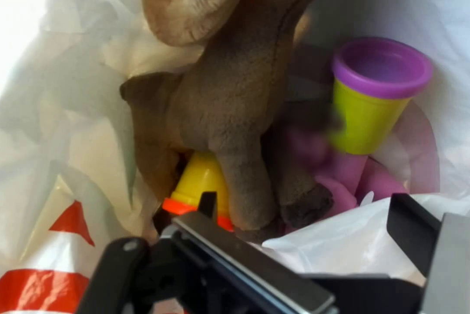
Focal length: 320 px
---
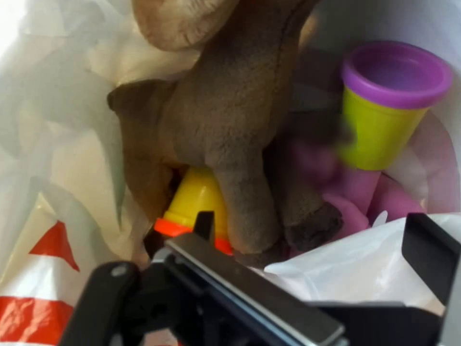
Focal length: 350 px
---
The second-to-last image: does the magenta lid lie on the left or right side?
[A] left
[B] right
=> B
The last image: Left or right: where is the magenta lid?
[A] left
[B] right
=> B
